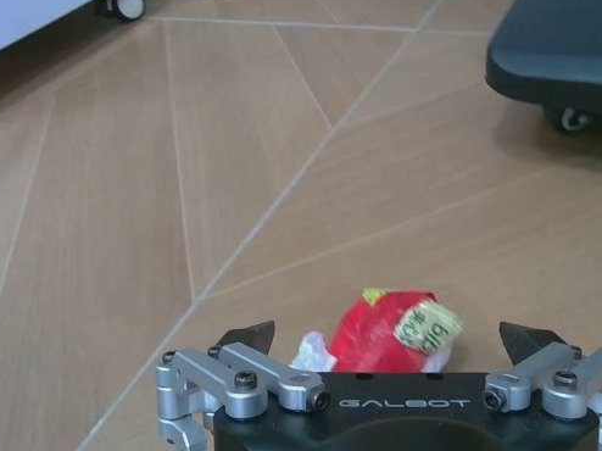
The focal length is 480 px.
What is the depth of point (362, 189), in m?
0.37
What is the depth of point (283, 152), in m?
0.42
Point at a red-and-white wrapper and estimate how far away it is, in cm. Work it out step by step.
Position in the image: (383, 333)
Edge pixels: (335, 330), (462, 330)
Span in pixels = 462 - 335 = 127 px
Actual span ≈ 6.0 cm
Distance from the camera = focal length * actual span / span in pixels = 480 * 6.0 / 127 = 22.7 cm
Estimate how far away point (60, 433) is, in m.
0.26
